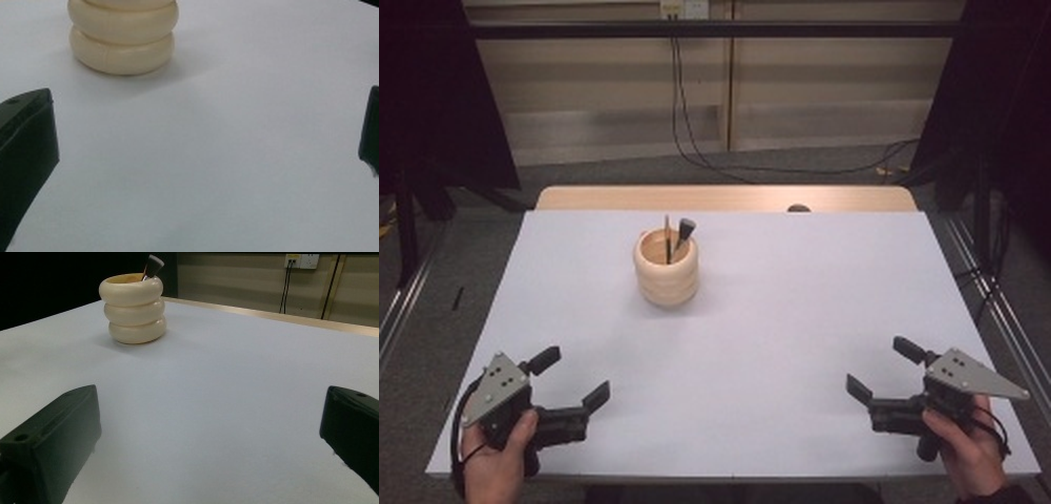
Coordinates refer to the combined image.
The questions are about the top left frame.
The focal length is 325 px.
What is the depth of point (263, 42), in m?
0.405
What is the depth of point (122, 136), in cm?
23.9
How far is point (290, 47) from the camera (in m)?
0.404
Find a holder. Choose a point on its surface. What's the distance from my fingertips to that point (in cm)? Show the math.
Where the fingertips would meet: pixel (203, 100), depth ~ 11.4 cm
Holder: pixel (124, 9), depth ~ 26.3 cm
Ahead = object depth - fingertip depth = 26.3 - 11.4 = 14.9 cm
Right of the fingertips ~ -5.2 cm
Down from the fingertips ~ -6.4 cm
Distance = sqrt(ahead**2 + right**2 + down**2) = sqrt(14.9**2 + (-5.2)**2 + (-6.4)**2) = 17.0 cm
